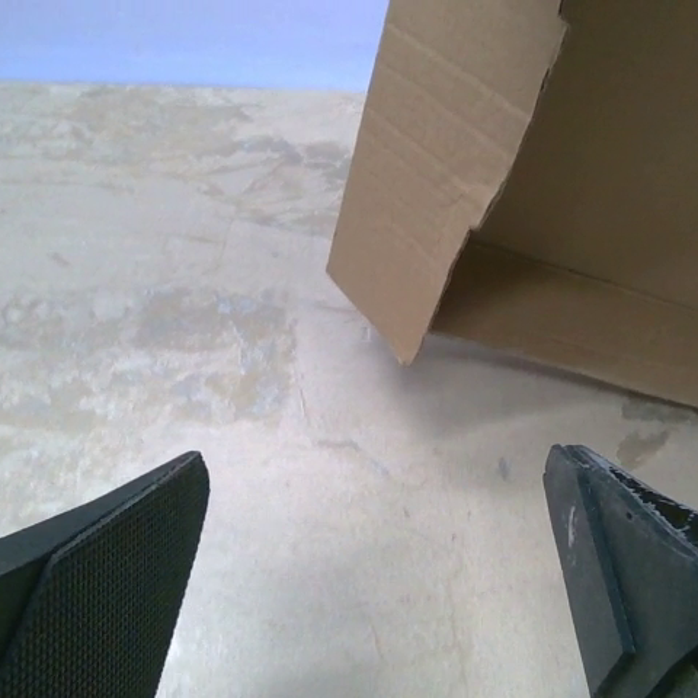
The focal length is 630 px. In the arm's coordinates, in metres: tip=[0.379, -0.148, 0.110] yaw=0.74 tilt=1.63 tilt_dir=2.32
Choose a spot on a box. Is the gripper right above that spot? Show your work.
Box: pixel (685, 195)
Going straight down, the gripper lands at: (365, 619)
Gap right in the image ≈ 0.120 m
Gap up in the image ≈ 0.143 m
Image right, in the arm's axes = (cos(yaw), sin(yaw)) = (cos(0.74), sin(0.74)) = (0.738, 0.674)
Image up, in the arm's axes = (-sin(yaw), cos(yaw)) = (-0.674, 0.738)
Move = gap right × image right + gap up × image up = 0.120 × (0.738, 0.674) + 0.143 × (-0.674, 0.738) = (-0.008, 0.186) m
New position = tip + move = (0.379, -0.148) + (-0.008, 0.186) = (0.371, 0.038) m
Length of the move = √((-0.008)² + 0.186²) = 0.186 m
Lined up (within 0.02 m)? 0.186 ≥ 0.02, so no
